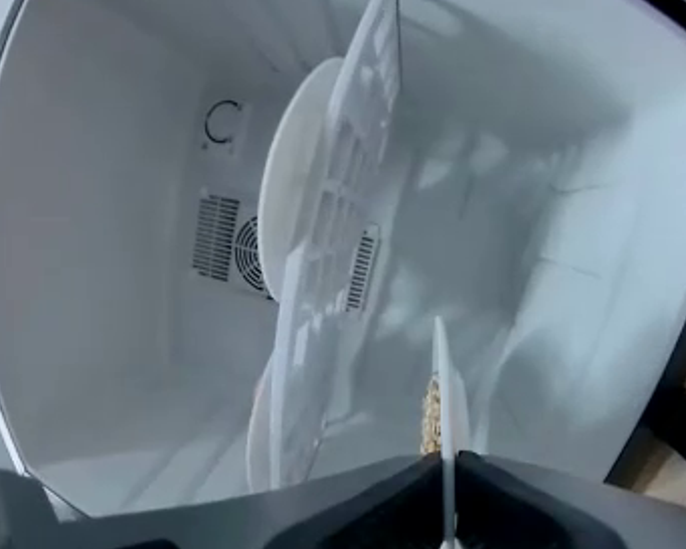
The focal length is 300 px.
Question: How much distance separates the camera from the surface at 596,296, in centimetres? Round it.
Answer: I'd estimate 14 centimetres.

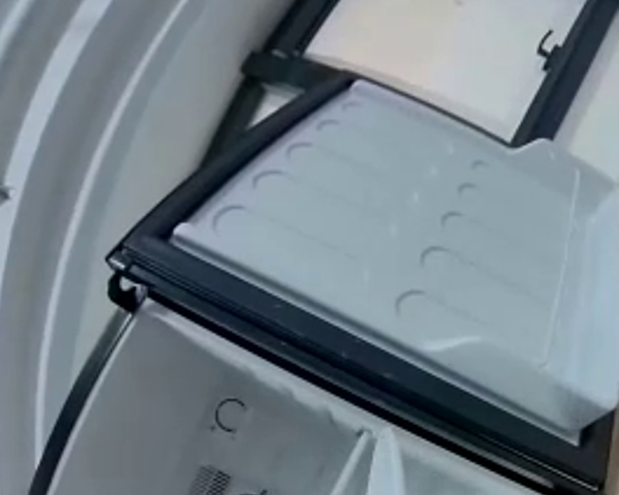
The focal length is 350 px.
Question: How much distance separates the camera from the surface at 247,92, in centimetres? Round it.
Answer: I'd estimate 125 centimetres.

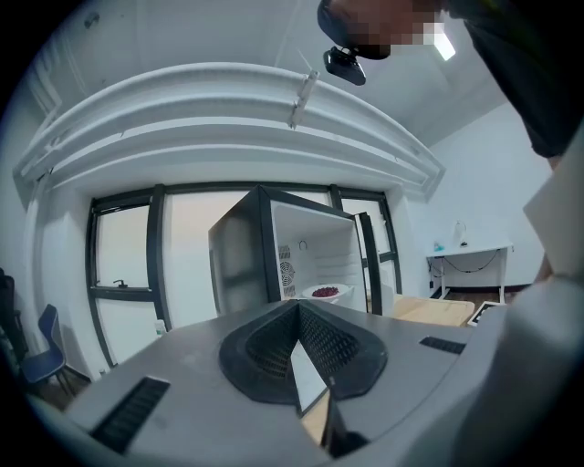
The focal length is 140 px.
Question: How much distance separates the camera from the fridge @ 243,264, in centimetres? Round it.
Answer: I'd estimate 23 centimetres.

